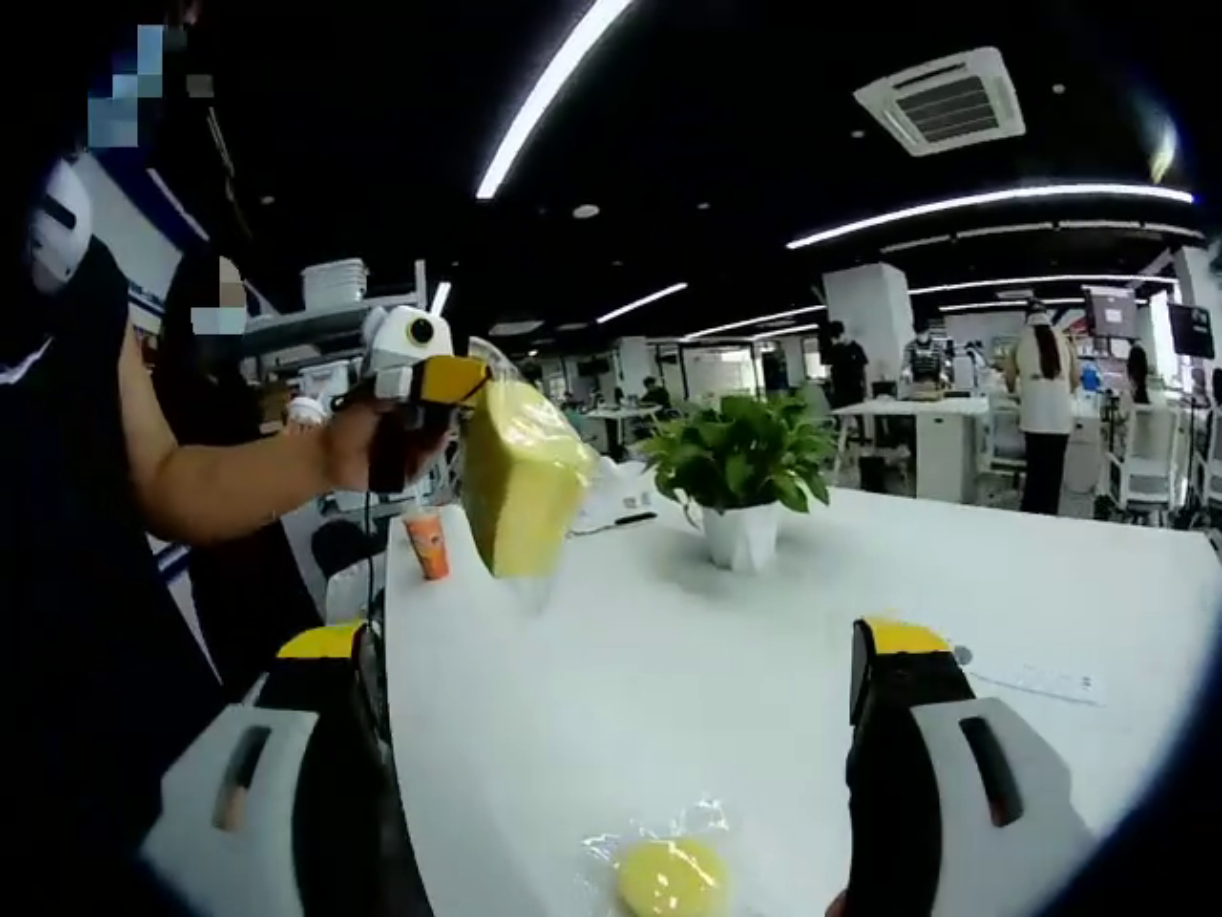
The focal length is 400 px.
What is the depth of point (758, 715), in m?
0.348
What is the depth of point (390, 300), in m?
1.790
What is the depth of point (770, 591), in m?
0.608
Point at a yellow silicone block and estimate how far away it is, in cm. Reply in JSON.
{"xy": [527, 469], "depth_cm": 17.0}
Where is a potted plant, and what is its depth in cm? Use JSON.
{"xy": [745, 457], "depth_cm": 63.8}
